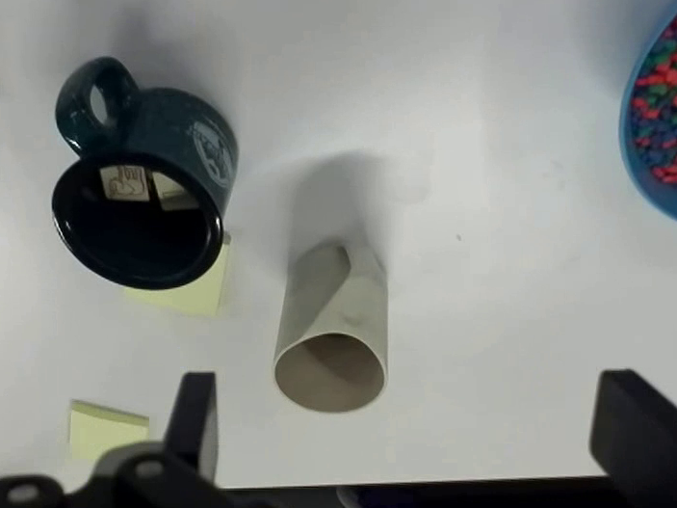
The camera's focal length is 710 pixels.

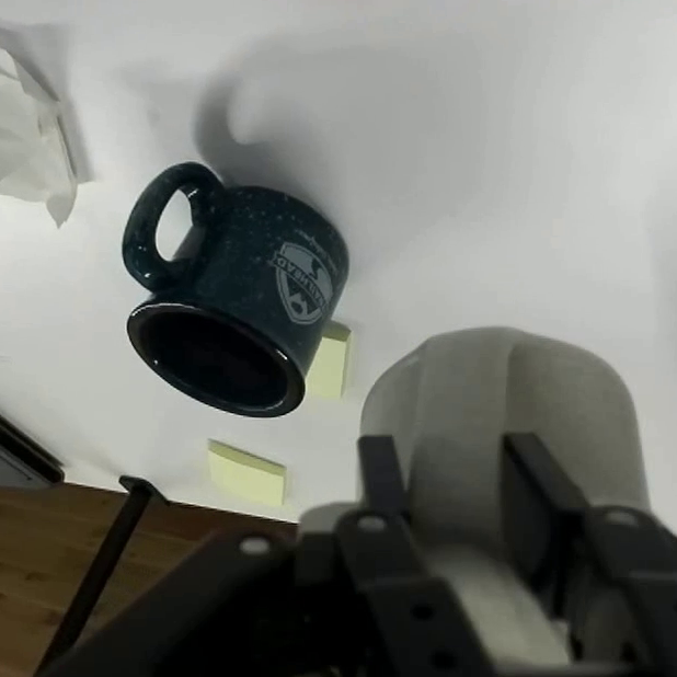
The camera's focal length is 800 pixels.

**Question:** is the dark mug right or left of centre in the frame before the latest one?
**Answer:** Left.

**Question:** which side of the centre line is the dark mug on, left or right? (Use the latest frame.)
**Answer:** Left.

